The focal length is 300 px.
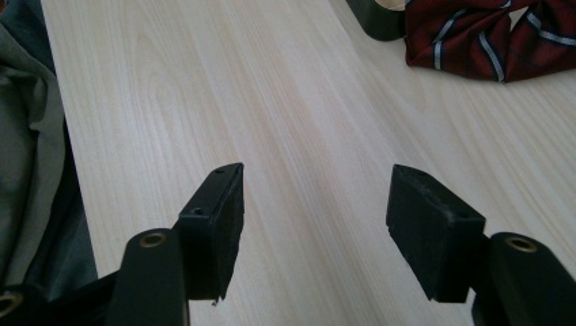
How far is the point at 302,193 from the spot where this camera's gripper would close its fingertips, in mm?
79

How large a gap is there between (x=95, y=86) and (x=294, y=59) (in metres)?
0.15

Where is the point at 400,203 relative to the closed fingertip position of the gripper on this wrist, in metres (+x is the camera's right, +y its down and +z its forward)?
(0.027, 0.004, -0.018)

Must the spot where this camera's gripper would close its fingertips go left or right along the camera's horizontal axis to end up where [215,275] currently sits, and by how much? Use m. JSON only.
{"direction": "left", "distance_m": 0.027}

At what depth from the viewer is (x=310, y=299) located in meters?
0.17

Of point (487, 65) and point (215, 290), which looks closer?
point (215, 290)

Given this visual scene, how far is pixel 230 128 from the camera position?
205 mm

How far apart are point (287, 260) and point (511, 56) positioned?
19.8 centimetres

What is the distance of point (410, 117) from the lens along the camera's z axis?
204 millimetres

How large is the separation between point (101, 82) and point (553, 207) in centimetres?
32.0

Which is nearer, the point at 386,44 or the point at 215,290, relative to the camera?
the point at 215,290

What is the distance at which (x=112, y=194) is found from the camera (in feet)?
0.63

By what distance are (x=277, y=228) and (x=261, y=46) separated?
0.443 feet

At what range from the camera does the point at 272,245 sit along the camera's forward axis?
0.597ft

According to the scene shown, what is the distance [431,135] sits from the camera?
0.655 ft

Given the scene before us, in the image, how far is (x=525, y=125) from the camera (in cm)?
20.0

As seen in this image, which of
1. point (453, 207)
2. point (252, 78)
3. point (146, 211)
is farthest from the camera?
point (252, 78)

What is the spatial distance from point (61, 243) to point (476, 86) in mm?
359

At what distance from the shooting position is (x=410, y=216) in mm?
87

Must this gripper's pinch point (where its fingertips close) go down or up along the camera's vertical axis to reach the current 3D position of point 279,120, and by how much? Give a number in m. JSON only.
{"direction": "up", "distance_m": 0.039}

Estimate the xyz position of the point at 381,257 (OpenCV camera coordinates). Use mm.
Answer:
(57, 57, 179)

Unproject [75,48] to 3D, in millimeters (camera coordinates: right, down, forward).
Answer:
(-163, -89, 226)

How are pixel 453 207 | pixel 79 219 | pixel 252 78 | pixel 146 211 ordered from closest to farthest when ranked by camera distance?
pixel 453 207
pixel 146 211
pixel 252 78
pixel 79 219

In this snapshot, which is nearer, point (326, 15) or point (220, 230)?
point (220, 230)

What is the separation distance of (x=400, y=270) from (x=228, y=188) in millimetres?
136

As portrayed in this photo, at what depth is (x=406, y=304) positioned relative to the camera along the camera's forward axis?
171 mm

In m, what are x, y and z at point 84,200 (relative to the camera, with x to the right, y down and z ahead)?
(-0.132, 0.024, 0.192)
